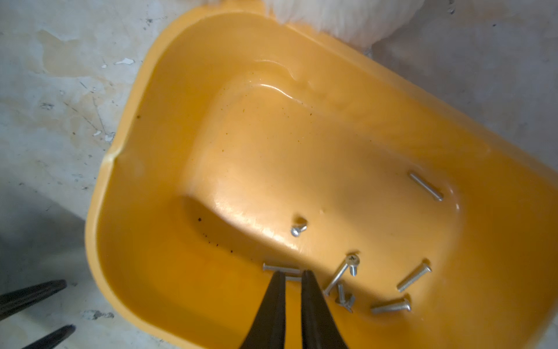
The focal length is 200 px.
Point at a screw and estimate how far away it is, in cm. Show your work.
Pixel: (423, 269)
Opposite edges: (397, 288), (429, 265)
Span in the image = √((429 − 397)² + (288 − 265)²) = 39 px
Real span ≈ 3.1 cm
Distance = focal length × real span / span in the image = 200 × 3.1 / 39 = 15.9 cm
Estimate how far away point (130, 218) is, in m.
0.11
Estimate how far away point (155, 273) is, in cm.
12.3
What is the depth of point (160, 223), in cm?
13.5
